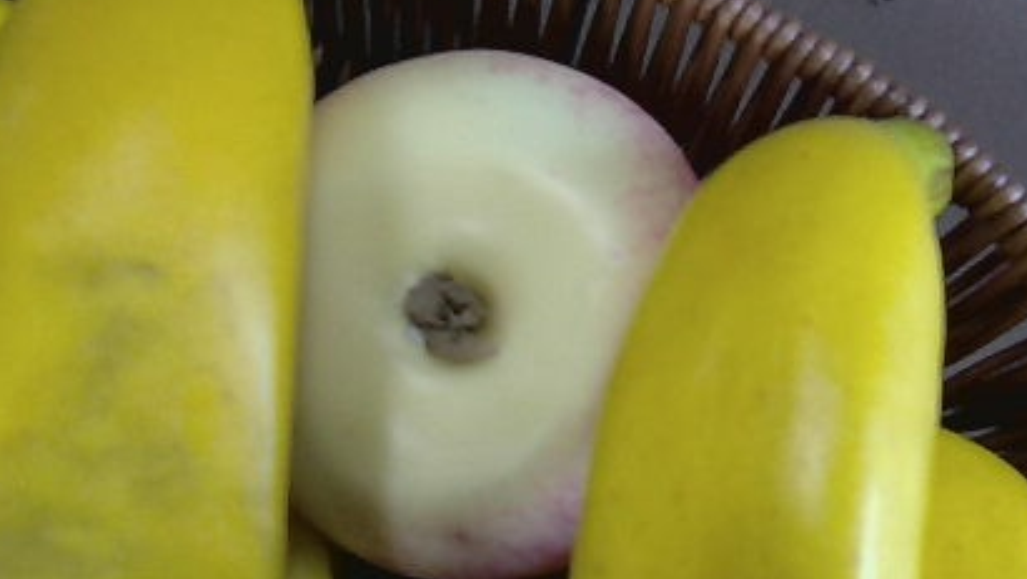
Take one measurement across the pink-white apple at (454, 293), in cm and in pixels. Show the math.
Actual size ≈ 7.4 cm
Edge pixels: (365, 557), (534, 59)
Apparent size = sqrt((534 - 365)^2 + (557 - 59)^2) = 526 px
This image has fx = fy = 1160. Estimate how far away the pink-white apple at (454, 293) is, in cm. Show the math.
Distance from the camera = focal length * actual size / apparent size = 1160 * 7.4 / 526 = 16.3 cm
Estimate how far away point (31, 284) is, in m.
0.114
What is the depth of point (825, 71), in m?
0.178
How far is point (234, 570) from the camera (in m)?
0.122
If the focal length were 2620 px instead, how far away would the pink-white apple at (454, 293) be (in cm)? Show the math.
Distance from the camera = focal length * actual size / apparent size = 2620 * 7.4 / 526 = 36.9 cm
